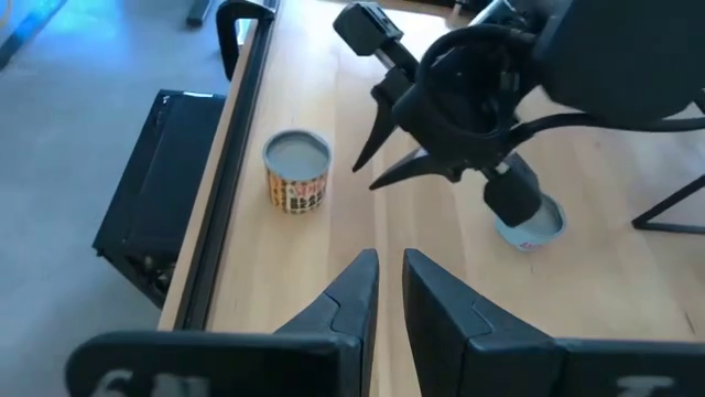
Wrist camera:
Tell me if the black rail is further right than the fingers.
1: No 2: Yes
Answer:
1
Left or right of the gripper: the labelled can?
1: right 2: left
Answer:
2
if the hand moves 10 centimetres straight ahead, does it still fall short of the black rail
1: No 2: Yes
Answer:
2
